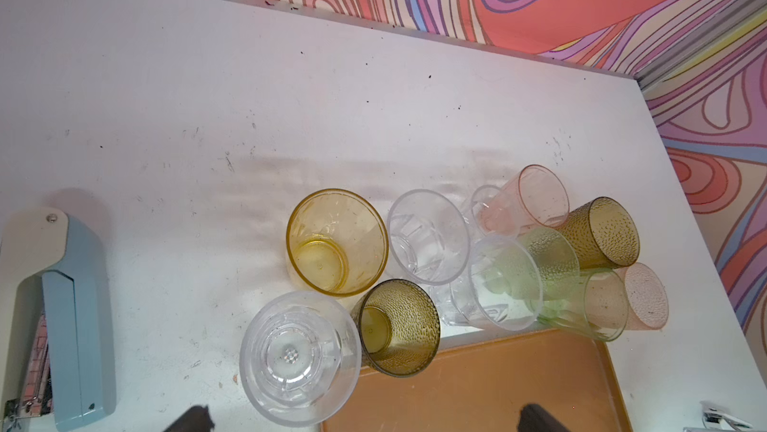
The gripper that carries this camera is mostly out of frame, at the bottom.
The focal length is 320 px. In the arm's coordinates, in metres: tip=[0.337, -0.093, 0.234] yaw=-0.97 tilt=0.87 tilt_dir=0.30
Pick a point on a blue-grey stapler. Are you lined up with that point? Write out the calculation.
Blue-grey stapler: pixel (45, 372)
Spot straight below the gripper: (280, 391)
Gap right in the image ≈ -0.161 m
Gap up in the image ≈ 0.016 m
Image right, in the arm's axes = (cos(yaw), sin(yaw)) = (cos(-0.97), sin(-0.97)) = (0.565, -0.825)
Image up, in the arm's axes = (-sin(yaw), cos(yaw)) = (0.825, 0.565)
Move = gap right × image right + gap up × image up = -0.161 × (0.565, -0.825) + 0.016 × (0.825, 0.565) = (-0.078, 0.142) m
Target = tip + move = (0.337, -0.093) + (-0.078, 0.142) = (0.259, 0.049) m
Distance to move = √((-0.078)² + 0.142²) = 0.162 m
Lined up (within 0.02 m)? 0.162 ≥ 0.02, so no
